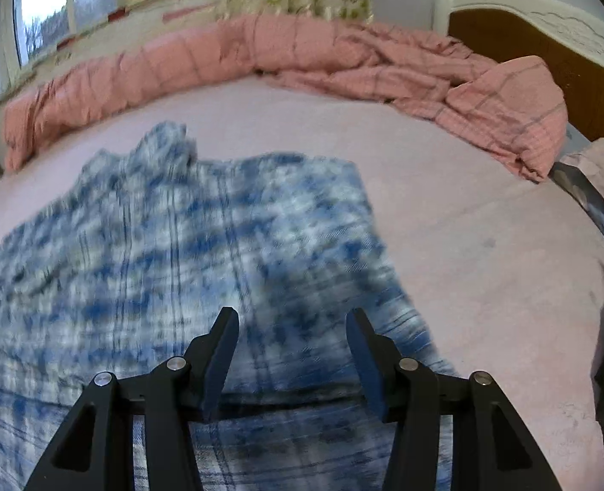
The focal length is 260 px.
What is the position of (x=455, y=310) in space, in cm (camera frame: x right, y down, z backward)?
(11.5, 4.8, -16.7)

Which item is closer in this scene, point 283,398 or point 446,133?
point 283,398

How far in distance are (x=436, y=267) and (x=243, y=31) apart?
2.390ft

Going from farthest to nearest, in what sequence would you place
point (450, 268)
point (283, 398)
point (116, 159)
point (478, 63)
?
1. point (478, 63)
2. point (116, 159)
3. point (450, 268)
4. point (283, 398)

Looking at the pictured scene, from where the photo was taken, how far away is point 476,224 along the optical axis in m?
0.23

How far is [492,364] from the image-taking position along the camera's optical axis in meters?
0.13

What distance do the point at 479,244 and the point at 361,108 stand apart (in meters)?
0.33

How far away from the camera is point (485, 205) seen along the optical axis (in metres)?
0.25

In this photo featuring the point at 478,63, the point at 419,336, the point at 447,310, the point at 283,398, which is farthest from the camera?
the point at 478,63

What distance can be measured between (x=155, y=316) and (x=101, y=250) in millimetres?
113

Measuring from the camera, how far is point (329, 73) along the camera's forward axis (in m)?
0.49

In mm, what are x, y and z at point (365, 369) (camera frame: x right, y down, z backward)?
(23, 44, -85)

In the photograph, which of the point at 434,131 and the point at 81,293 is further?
the point at 434,131

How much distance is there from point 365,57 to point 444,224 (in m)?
0.44

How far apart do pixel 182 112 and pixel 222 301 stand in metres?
0.47

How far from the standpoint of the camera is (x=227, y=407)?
12.0 centimetres

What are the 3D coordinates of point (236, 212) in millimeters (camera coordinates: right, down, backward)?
(-57, -29, -222)

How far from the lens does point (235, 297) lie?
0.18 m

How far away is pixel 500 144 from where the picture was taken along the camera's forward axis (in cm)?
32.8

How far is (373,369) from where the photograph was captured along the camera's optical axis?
77 millimetres

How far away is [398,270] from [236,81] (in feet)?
2.24

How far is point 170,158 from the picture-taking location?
0.27 meters

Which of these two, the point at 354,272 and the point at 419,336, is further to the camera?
the point at 354,272
